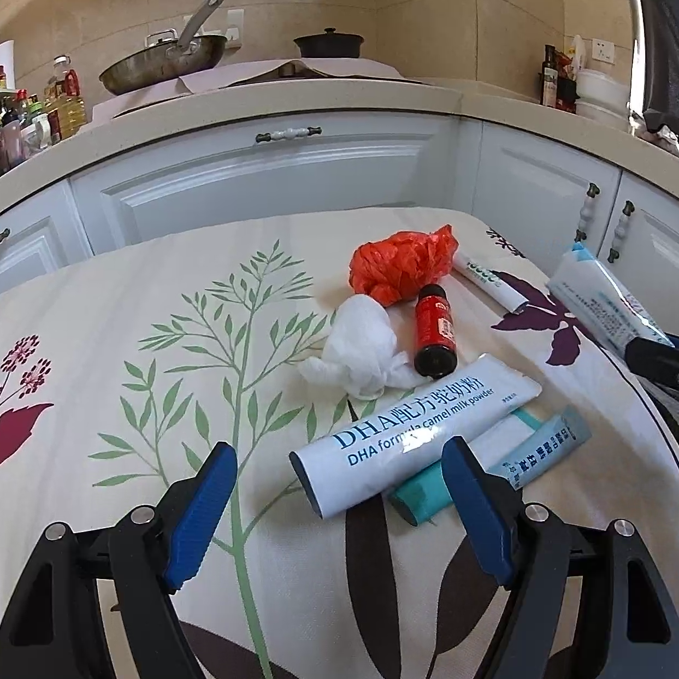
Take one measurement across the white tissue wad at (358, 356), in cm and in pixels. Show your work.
Actual size ≈ 4.6 cm
Edge pixels: (313, 383), (395, 335)
Apparent size = √((395 − 313)² + (383 − 335)²) = 95 px
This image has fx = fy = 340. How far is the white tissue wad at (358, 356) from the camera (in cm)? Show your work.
Depth = focal length × actual size ÷ apparent size = 340 × 4.6 ÷ 95 = 16.5 cm
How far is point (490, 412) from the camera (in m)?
0.14
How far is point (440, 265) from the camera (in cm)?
21.6
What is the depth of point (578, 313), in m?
0.15
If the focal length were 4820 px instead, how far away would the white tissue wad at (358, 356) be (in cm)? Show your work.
Depth = focal length × actual size ÷ apparent size = 4820 × 4.6 ÷ 95 = 233.4 cm
